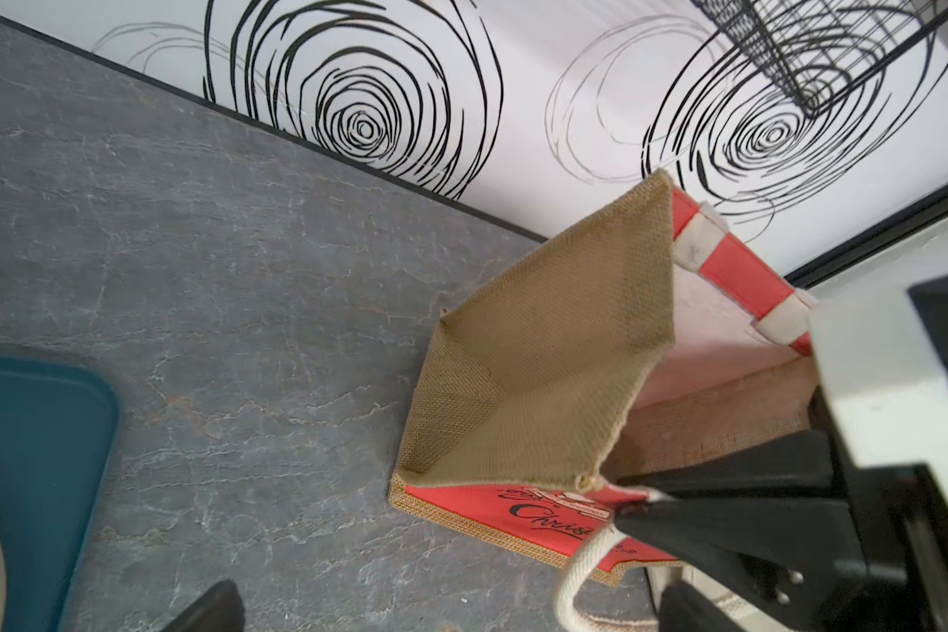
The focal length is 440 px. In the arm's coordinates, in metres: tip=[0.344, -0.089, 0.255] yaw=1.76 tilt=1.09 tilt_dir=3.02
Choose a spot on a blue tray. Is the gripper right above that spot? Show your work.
Blue tray: pixel (14, 421)
Spot straight below the gripper: (264, 617)
Offset right in the image ~ -0.161 m
Offset up in the image ~ 0.095 m
Image right, in the arm's axes = (cos(yaw), sin(yaw)) = (cos(1.76), sin(1.76)) = (-0.188, 0.982)
Image up, in the arm's axes = (-sin(yaw), cos(yaw)) = (-0.982, -0.188)
Move = offset right * image right + offset up * image up = -0.161 * (-0.188, 0.982) + 0.095 * (-0.982, -0.188) = (-0.063, -0.176) m
New position = tip + move = (0.344, -0.089) + (-0.063, -0.176) = (0.281, -0.265) m
Length of the move = sqrt((-0.063)**2 + (-0.176)**2) = 0.187 m
Lined up (within 0.02 m)? 0.187 >= 0.02, so no
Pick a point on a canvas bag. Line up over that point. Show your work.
Canvas bag: pixel (620, 362)
Spot straight below the gripper: (264, 617)
Offset right in the image ~ 0.101 m
Offset up in the image ~ 0.093 m
Image right, in the arm's axes = (cos(yaw), sin(yaw)) = (cos(1.76), sin(1.76)) = (-0.188, 0.982)
Image up, in the arm's axes = (-sin(yaw), cos(yaw)) = (-0.982, -0.188)
Move = offset right * image right + offset up * image up = 0.101 * (-0.188, 0.982) + 0.093 * (-0.982, -0.188) = (-0.110, 0.082) m
New position = tip + move = (0.344, -0.089) + (-0.110, 0.082) = (0.234, -0.007) m
Length of the move = sqrt((-0.110)**2 + 0.082**2) = 0.137 m
Already lined up (within 0.02 m)? 0.137 >= 0.02, so no
